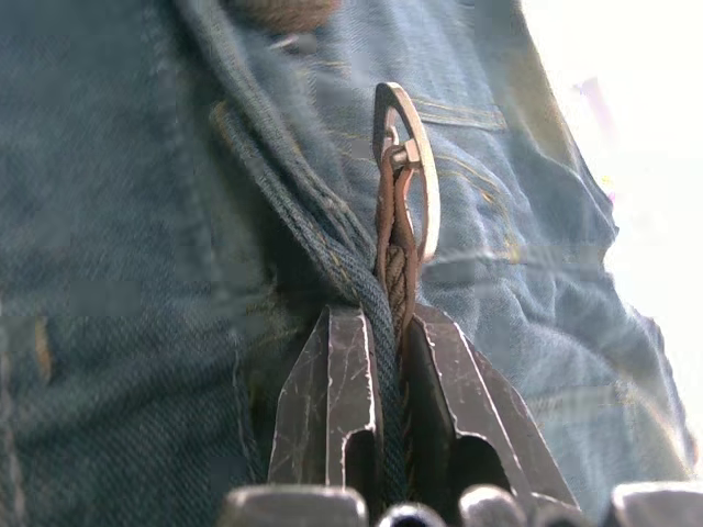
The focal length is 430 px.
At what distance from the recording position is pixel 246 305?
9.3cm

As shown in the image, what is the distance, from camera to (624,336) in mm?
270

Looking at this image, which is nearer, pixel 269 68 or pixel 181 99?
pixel 181 99

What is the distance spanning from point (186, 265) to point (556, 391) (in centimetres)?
15.9

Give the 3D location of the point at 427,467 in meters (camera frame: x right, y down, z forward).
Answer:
(0.012, 0.031, 0.066)

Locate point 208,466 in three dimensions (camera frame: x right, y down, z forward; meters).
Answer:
(-0.027, 0.039, 0.082)

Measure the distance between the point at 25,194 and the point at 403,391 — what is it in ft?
0.267

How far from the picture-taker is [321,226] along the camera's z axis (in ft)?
0.313

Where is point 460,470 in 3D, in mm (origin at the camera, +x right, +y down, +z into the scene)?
(15, 29, 61)

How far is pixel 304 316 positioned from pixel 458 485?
0.152 ft

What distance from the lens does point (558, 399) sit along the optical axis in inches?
7.13

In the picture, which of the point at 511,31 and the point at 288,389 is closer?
the point at 288,389

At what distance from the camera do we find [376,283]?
0.287 feet

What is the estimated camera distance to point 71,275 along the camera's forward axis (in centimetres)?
8.2

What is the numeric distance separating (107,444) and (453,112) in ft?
0.711

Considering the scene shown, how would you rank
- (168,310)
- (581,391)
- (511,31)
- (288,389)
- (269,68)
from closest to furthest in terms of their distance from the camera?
(288,389), (168,310), (269,68), (581,391), (511,31)

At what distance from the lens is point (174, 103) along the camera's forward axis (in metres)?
0.105

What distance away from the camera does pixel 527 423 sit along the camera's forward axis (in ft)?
0.206

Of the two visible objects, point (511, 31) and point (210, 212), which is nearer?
point (210, 212)

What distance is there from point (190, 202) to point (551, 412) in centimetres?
16.0

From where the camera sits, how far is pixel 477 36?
0.296 metres

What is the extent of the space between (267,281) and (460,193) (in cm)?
11.5

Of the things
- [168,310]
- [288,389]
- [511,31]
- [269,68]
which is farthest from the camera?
[511,31]
